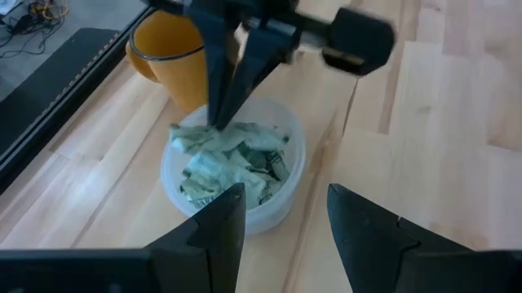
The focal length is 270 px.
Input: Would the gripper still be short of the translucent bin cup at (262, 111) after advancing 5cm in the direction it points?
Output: yep
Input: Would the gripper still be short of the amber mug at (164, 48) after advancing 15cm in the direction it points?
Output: yep
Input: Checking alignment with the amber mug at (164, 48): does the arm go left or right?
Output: left
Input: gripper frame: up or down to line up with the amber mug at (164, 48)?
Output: up
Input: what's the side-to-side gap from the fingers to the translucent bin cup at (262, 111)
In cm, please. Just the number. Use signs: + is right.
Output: -1.2
